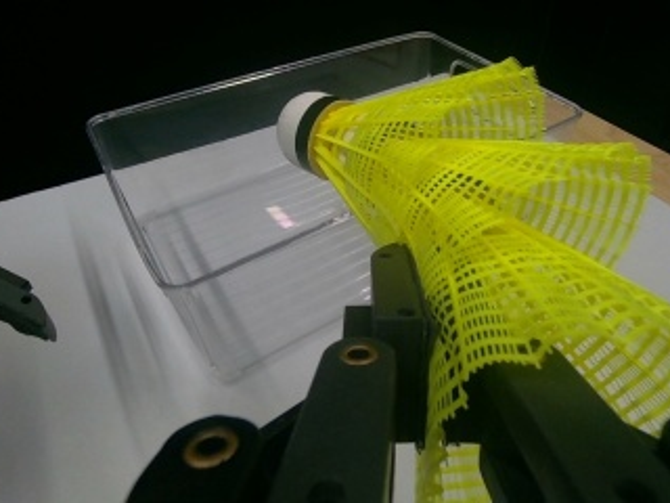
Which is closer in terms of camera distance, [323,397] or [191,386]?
[323,397]

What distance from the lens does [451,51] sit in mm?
346

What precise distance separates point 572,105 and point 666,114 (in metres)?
1.397

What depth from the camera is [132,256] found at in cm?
30.7

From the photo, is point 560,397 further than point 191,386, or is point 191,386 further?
point 191,386

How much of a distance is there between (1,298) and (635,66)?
1604 mm

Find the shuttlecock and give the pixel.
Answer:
(480, 198)

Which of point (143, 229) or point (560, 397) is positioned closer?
point (560, 397)

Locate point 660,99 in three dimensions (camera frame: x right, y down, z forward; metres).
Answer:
(1.002, -0.469, 1.304)

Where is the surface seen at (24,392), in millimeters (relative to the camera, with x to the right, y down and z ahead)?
(-155, 71, 243)

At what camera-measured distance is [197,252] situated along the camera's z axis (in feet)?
1.003

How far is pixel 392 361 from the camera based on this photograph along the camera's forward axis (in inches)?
2.68

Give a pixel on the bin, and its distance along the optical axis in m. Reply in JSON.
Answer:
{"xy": [195, 179], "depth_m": 0.358}

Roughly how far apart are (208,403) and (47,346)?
10.1 cm

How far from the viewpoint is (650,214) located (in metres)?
0.309

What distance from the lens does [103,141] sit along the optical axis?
0.927ft

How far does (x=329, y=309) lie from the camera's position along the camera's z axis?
0.266 m

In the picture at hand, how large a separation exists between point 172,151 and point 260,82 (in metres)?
0.076

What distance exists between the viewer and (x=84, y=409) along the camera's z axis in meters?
0.234
